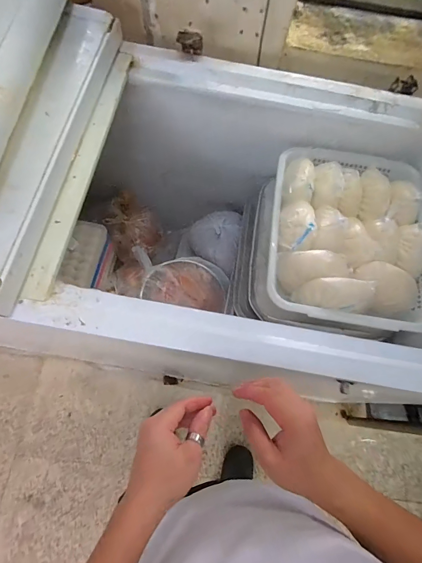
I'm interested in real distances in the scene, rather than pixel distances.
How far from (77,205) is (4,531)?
1.366 m

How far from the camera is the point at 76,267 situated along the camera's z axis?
92.5 centimetres

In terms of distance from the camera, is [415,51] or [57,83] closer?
[57,83]

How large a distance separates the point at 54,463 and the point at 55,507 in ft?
0.510

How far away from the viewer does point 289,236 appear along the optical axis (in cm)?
69.2

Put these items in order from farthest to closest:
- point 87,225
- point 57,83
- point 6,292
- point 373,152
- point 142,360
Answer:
point 142,360 > point 87,225 > point 373,152 > point 57,83 > point 6,292

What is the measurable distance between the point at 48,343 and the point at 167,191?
862 mm

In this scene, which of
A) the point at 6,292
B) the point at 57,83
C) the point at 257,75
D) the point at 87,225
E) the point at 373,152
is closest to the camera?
the point at 6,292

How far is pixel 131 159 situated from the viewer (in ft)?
3.570

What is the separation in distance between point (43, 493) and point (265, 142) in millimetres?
1564

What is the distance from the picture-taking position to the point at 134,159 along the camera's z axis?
109.2 cm

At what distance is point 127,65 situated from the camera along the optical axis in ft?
2.306

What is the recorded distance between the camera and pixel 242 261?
867 millimetres

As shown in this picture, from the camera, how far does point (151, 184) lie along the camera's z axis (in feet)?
3.767

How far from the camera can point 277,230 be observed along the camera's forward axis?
0.701m

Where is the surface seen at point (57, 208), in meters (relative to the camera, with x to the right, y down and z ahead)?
(-0.269, -0.127, 0.555)

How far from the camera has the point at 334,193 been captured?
2.394ft

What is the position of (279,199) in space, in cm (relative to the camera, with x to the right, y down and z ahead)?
(15.8, -18.9, 73.0)

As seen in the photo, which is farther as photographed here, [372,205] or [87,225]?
[87,225]

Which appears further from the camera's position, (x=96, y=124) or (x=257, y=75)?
(x=257, y=75)

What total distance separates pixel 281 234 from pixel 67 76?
521 mm

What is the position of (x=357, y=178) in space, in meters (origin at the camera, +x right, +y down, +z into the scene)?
(0.337, -0.237, 0.729)

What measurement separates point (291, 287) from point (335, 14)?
809 mm
